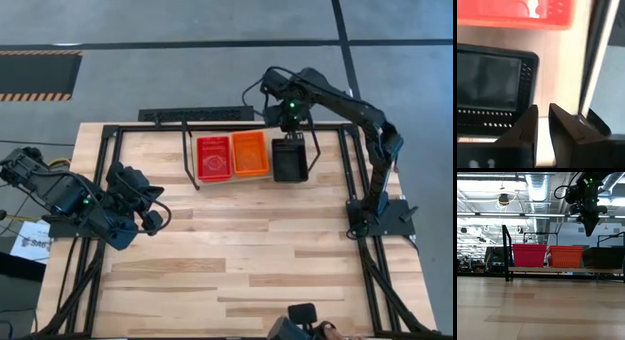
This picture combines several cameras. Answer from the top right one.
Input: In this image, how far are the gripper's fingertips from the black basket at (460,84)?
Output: ~19.9 cm.
